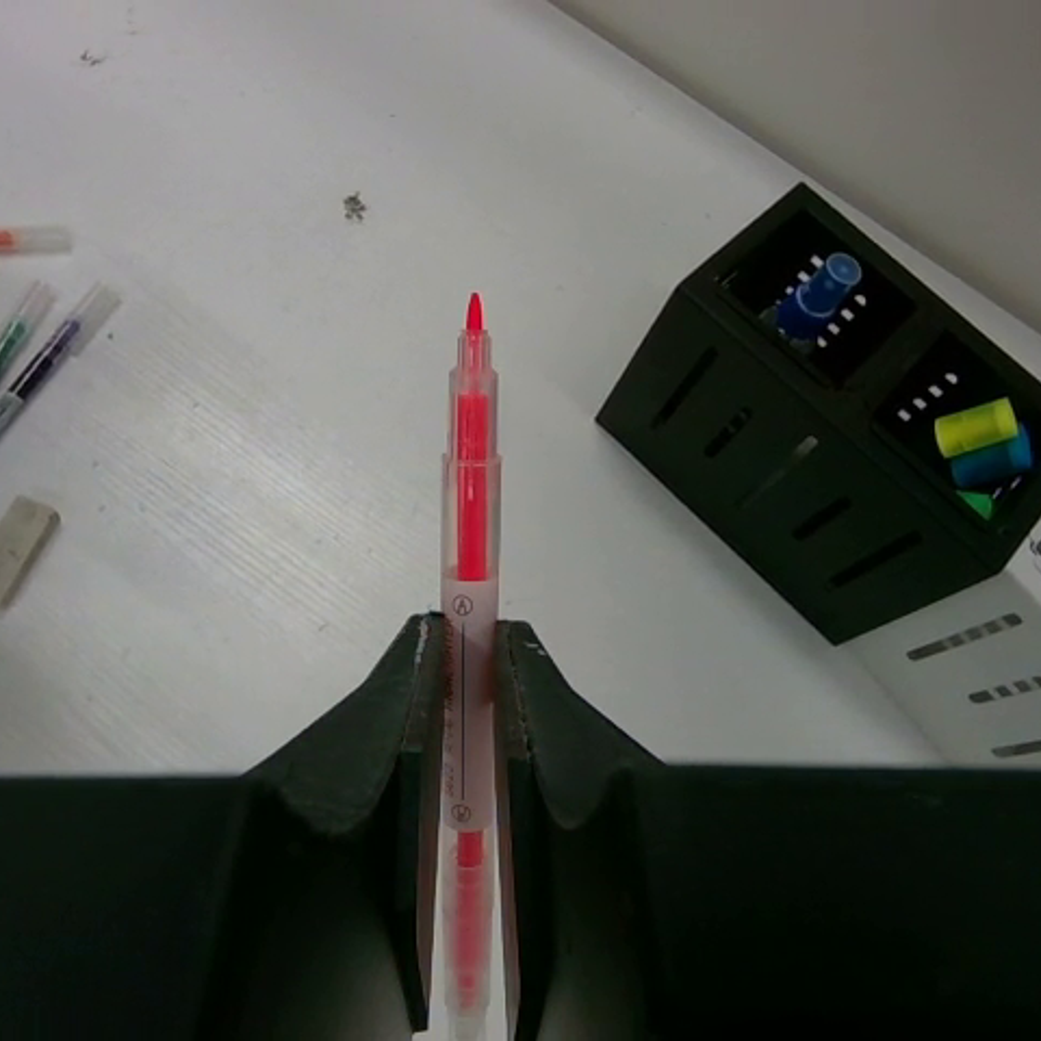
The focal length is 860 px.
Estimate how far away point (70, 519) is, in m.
0.426
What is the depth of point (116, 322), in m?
0.474
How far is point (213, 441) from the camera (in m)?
0.456
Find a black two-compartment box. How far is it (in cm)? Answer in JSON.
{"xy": [794, 443], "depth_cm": 39.9}
